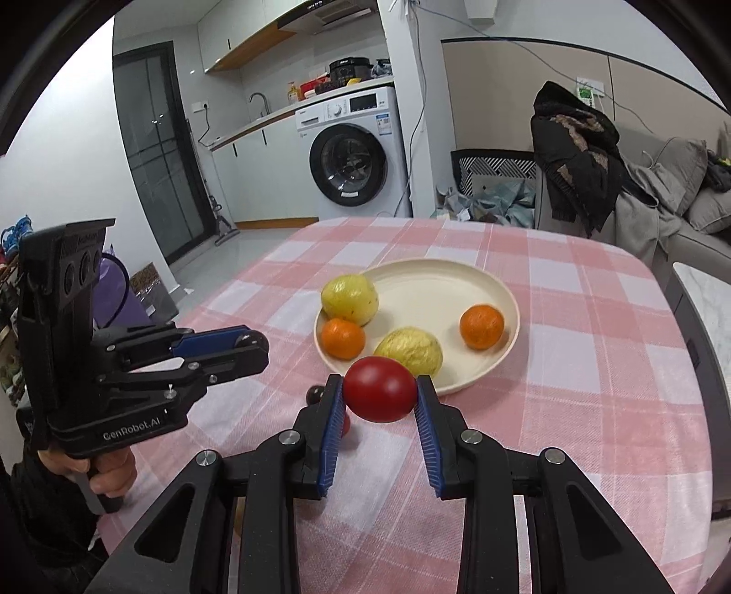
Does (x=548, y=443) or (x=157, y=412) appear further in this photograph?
(x=548, y=443)

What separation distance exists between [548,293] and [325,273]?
32.5 centimetres

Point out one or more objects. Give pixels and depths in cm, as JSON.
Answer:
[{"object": "red tomato", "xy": [379, 389], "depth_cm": 10.8}, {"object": "washing machine", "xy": [352, 151], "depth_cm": 154.5}]

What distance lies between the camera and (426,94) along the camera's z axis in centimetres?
114.5

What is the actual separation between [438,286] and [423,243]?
0.479ft

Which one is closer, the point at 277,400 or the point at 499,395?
the point at 499,395

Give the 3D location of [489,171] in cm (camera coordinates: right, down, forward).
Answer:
(83.0, -107.4, 176.3)

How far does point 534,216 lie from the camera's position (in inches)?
58.33

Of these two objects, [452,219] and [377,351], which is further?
[452,219]

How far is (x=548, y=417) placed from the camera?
0.18 meters

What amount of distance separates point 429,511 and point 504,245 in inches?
15.62

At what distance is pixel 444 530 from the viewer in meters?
0.14

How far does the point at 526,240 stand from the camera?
42.0 centimetres

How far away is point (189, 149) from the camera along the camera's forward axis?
1.83 meters

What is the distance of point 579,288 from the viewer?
29.9 centimetres

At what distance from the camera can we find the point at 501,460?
0.205 feet

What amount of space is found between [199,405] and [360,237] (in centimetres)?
40.1

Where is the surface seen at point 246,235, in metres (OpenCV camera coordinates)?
(-1.261, -0.780, 2.404)
